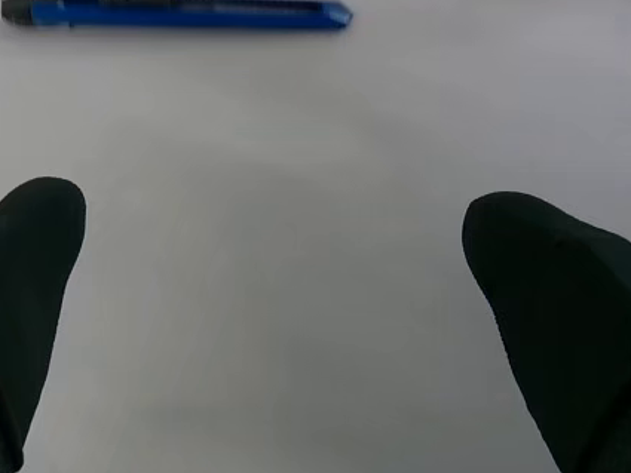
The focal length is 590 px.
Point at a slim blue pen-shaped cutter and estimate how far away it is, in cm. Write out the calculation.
Pixel: (48, 5)
Edges: (2, 5), (349, 10)
Apparent span = sqrt((349 - 2)**2 + (10 - 5)**2) = 347 px
Physical span ~ 12.0 cm
Distance = focal length * physical span / apparent span = 590 * 12.0 / 347 = 20.4 cm
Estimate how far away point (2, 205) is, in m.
0.09
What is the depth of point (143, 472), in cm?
11.0
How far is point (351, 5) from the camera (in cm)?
21.8
